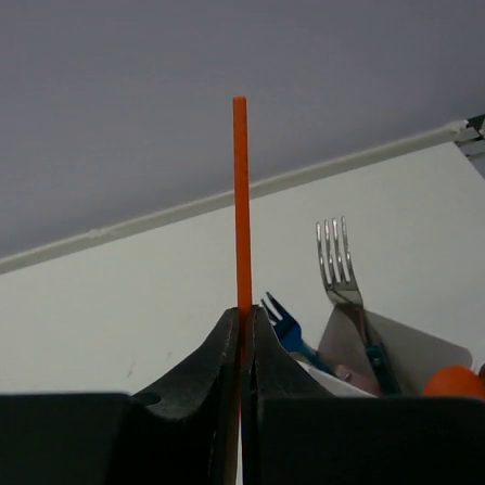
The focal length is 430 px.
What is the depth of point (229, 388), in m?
0.084
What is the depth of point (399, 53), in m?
0.485
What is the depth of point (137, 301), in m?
0.491
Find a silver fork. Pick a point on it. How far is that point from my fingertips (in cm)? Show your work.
Where the fingertips would meet: at (246, 319), depth ≈ 14.9 cm
Silver fork: at (340, 282), depth ≈ 28.0 cm
Forward = object depth - fingertip depth = 28.0 - 14.9 = 13.1 cm
Right of the fingertips ≈ 5.6 cm
Down from the fingertips ≈ -0.7 cm
Total distance = √(forward² + right² + down²) = √(13.1² + 5.6² + (-0.7)²) = 14.3 cm
